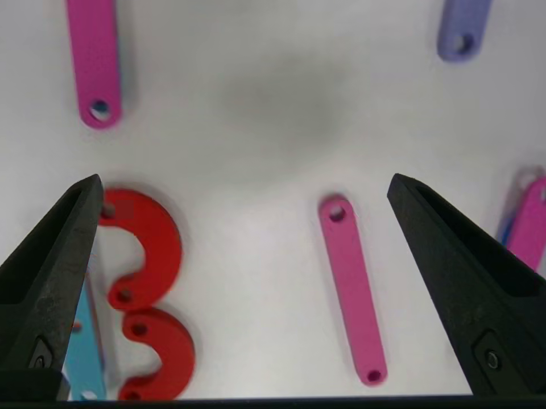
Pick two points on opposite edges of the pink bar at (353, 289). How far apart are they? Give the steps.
Physical size: about 1.8 cm
Edge pixels: (337, 294), (369, 286)
Size in the image = sqrt((369 - 337)^2 + (294 - 286)^2) = 33 px
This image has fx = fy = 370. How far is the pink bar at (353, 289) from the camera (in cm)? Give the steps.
Distance = focal length * physical size / size in the image = 370 * 1.8 / 33 = 20.2 cm
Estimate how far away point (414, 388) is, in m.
0.239
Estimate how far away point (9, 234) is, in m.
0.198
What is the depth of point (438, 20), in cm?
17.4
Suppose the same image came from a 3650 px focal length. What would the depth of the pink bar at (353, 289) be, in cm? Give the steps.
Distance = focal length * physical size / size in the image = 3650 * 1.8 / 33 = 199.1 cm
